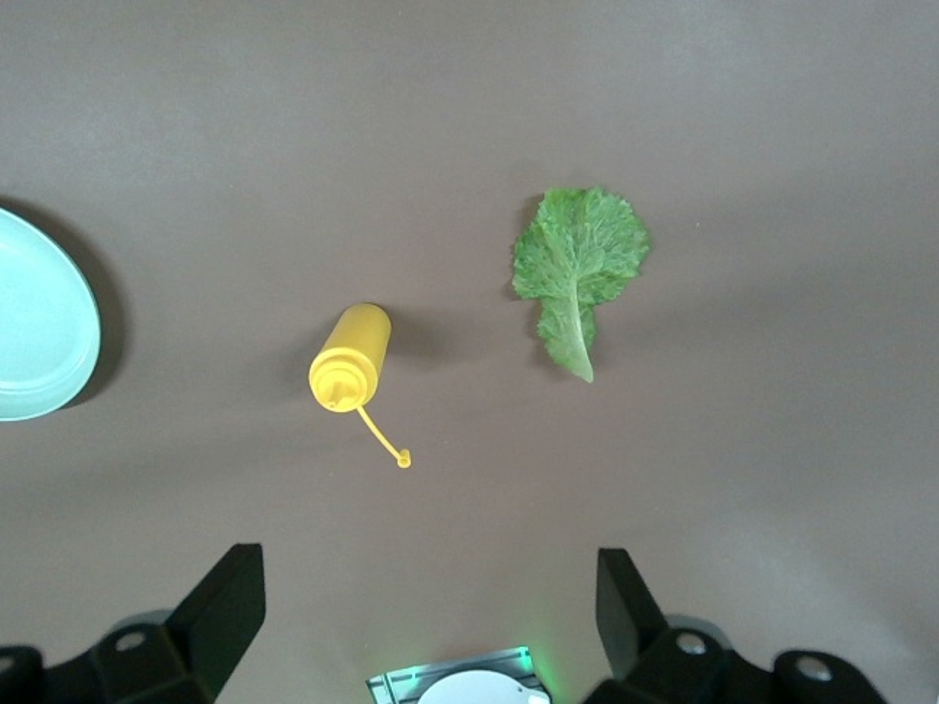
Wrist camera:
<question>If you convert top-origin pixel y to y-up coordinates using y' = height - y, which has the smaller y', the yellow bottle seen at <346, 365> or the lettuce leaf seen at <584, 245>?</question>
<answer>the yellow bottle</answer>
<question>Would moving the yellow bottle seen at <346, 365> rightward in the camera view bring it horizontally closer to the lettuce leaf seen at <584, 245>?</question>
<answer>yes</answer>
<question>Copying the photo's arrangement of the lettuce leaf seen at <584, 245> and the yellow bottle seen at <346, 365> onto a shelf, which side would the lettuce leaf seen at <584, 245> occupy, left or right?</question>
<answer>right</answer>
